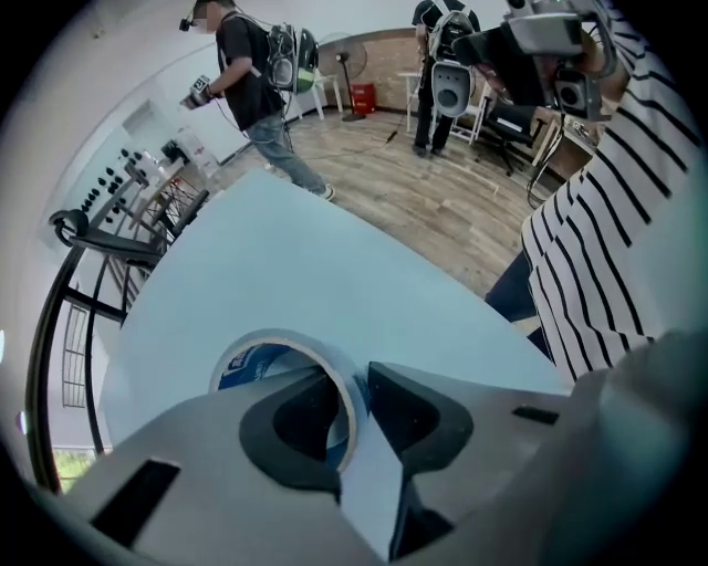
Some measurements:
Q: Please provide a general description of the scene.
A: A gripper is positioned above a pale tabletop in an indoor room with a wood-patterned floor. Several people are present, and at least two of them are wearing backpacks. Furniture, including tables and chairs, stands around the edges of the room.
Q: Which is closest to the camera between the pale blue counter at (331, 255) and pixel (482, 249)?
A: the pale blue counter at (331, 255)
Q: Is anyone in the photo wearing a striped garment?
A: Yes, the person on the right is wearing a striped top.
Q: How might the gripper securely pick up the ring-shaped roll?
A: Pinch its rim between the two jaws.
